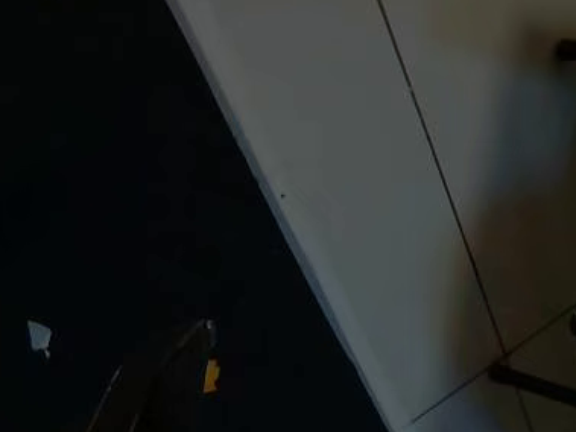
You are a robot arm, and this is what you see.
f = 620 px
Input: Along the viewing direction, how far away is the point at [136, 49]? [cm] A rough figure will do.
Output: Somewhere near 53 cm.
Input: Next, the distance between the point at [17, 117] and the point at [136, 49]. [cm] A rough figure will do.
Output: I'd say 11 cm.
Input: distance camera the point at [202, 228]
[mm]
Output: That's 577 mm.
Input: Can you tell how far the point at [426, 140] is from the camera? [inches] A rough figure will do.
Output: 27 in.
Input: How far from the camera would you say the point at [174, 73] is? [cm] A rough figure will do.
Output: 55 cm.
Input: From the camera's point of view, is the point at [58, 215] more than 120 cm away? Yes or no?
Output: no
